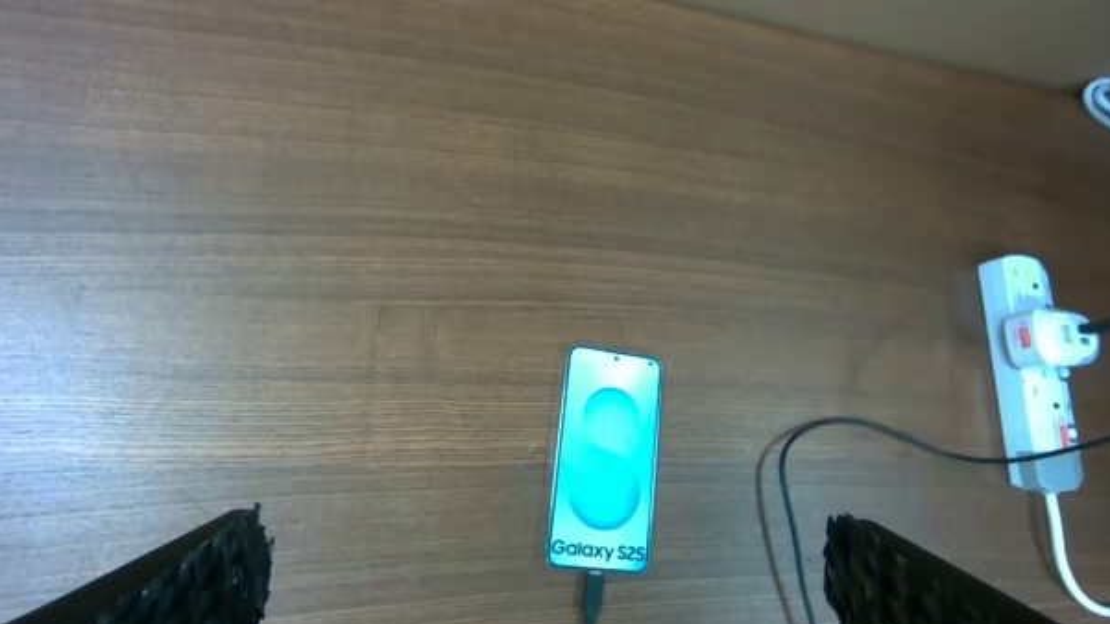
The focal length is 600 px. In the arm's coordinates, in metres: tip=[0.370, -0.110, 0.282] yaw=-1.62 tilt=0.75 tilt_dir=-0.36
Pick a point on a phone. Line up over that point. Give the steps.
Phone: pixel (608, 423)
Where the gripper would land: (424, 499)
Gap right in the picture ~ 0.120 m
Gap up in the picture ~ 0.051 m
Picture right, in the arm's axes = (cos(yaw), sin(yaw)) = (cos(-1.62), sin(-1.62)) = (-0.049, -0.999)
Picture up, in the arm's axes = (-sin(yaw), cos(yaw)) = (0.999, -0.049)
Move = gap right * picture right + gap up * picture up = 0.120 * (-0.049, -0.999) + 0.051 * (0.999, -0.049) = (0.045, -0.122) m
Target = tip + move = (0.370, -0.110) + (0.045, -0.122) = (0.415, -0.232) m
Distance to move = sqrt(0.045**2 + (-0.122)**2) = 0.130 m
Lined up already (within 0.02 m)? 0.130 >= 0.02, so no
